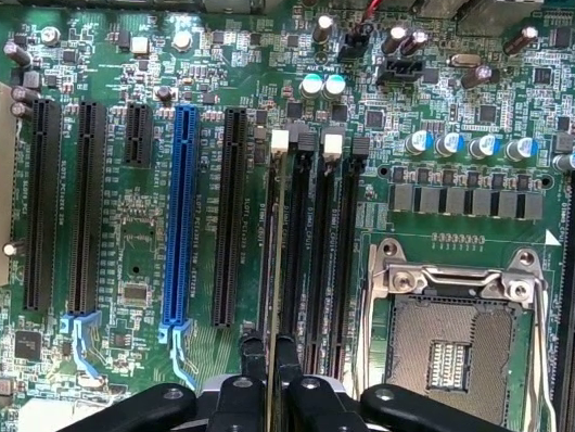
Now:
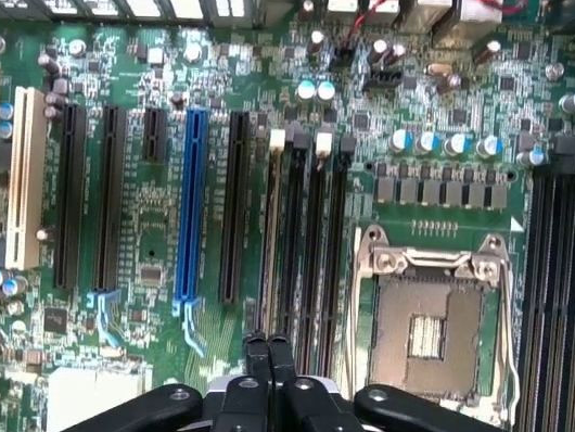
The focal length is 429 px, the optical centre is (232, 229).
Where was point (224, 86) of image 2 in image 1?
[217, 79]
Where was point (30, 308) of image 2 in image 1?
[0, 332]
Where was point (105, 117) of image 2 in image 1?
[82, 115]
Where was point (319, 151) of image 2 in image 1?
[327, 154]
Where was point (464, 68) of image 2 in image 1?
[494, 59]
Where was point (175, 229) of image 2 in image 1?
[162, 242]
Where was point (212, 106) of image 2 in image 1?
[204, 103]
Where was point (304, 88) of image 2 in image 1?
[309, 81]
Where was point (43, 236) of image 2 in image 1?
[12, 250]
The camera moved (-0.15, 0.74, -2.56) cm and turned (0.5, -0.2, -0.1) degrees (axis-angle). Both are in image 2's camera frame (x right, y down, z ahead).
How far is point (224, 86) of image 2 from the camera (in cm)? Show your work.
In image 1: (217, 79)
Lens distortion: small
Without the rotation = (217, 79) rotated by (-0.5, 0.2, 0.1) degrees = (219, 83)
Parallax in x = 219 - 224 = -5 px, too small to triangulate
Depth ≈ 20.8 cm
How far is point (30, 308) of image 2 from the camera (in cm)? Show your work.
In image 1: (0, 332)
Lens distortion: small
Without the rotation = (0, 332) rotated by (-0.5, 0.2, 0.1) degrees = (1, 335)
Parallax in x = 1 - 30 = -29 px
Pixels from centre = 1 - 232 = -231 px
Depth = (focal length × move right - pixels from centre × move ahead) / parallax = (429 × (-0.15) - (-231) × (-2.56)) / (-29) = (-64.35 - 591.36) / (-29) = -655.71 / (-29) = 22.6 cm
